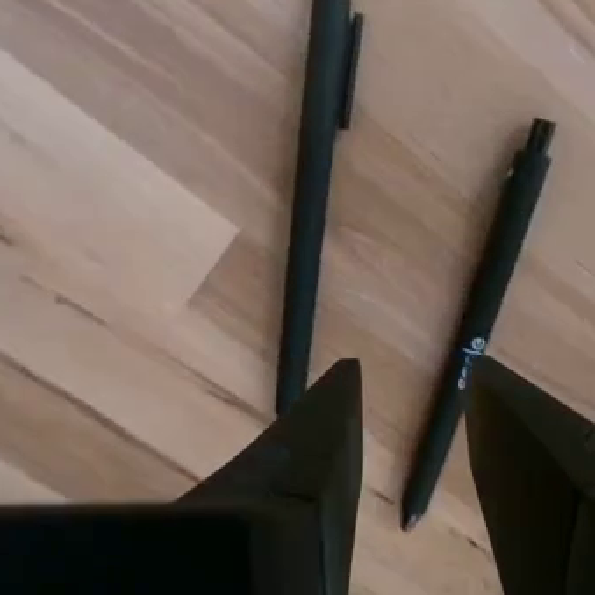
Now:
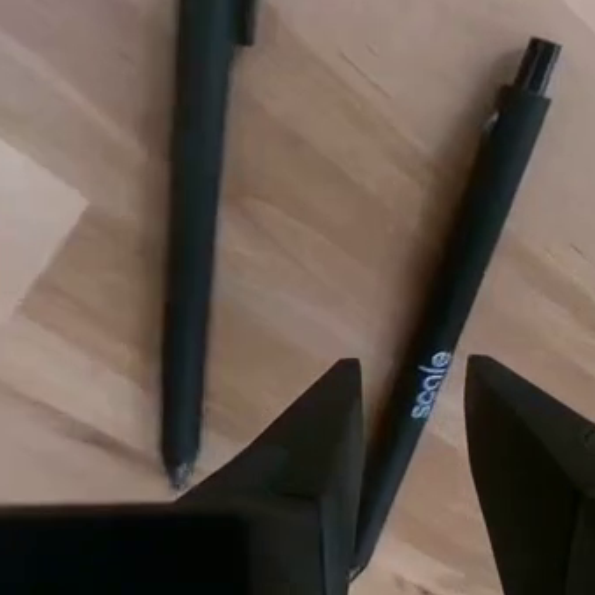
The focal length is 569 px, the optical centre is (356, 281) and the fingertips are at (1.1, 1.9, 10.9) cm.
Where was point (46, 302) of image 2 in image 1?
[205, 299]
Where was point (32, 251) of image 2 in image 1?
[199, 263]
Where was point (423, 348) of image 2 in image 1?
[465, 335]
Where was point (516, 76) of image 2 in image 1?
[526, 144]
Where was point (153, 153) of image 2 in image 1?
[282, 198]
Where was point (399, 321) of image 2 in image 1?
[449, 315]
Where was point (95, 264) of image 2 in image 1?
[240, 272]
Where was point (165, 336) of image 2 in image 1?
[284, 322]
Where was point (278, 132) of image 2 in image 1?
[363, 184]
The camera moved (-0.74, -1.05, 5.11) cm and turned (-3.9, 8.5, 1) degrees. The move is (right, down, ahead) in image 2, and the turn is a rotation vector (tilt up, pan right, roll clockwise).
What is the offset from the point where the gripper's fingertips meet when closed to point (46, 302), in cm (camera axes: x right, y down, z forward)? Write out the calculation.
Same point in image 1: (205, 299)
Lens distortion: small
Corrected for the turn = (205, 299) rotated by (3.9, -8.5, -1) degrees = (110, 264)
Shift in x = 110 - 46 = 64 px
Pixels from centre = 110 - 356 = -246 px
Depth = (focal length * move right - pixels from centre * move ahead) / shift = (569 * (-0.74) - (-246) * 5.11) / 64 = (-421.06 - (-1257.06)) / 64 = 836 / 64 = 13.1 cm
Right of the camera = (x - centre x) * depth / focal length = (46 - 356) * 13.1 / 569 = -7.1 cm
Down from the camera = (y - centre y) * depth / focal length = (302 - 281) * 13.1 / 569 = 0.5 cm
From the fingertips = (right, down, depth) - fingertips = (-7.1, 0.5, 13.1) - (1.1, 1.9, 10.9) = (-8.2, -1.4, 2.2) cm
Would closing now pinch that exact spot? no
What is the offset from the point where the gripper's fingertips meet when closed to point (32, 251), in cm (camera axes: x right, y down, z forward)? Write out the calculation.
Same point in image 1: (199, 263)
Lens distortion: small
Corrected for the turn = (199, 263) rotated by (3.9, -8.5, -1) degrees = (102, 226)
Shift in x = 102 - 32 = 70 px
Pixels from centre = 102 - 356 = -254 px
Depth = (focal length * move right - pixels from centre * move ahead) / shift = (569 * (-0.74) - (-254) * 5.11) / 70 = (-421.06 - (-1297.94)) / 70 = 876.88 / 70 = 12.5 cm
Right of the camera = (x - centre x) * depth / focal length = (32 - 356) * 12.5 / 569 = -7.1 cm
Down from the camera = (y - centre y) * depth / focal length = (251 - 281) * 12.5 / 569 = -0.7 cm
From the fingertips = (right, down, depth) - fingertips = (-7.1, -0.7, 12.5) - (1.1, 1.9, 10.9) = (-8.2, -2.6, 1.6) cm
Would closing now pinch that exact spot? no
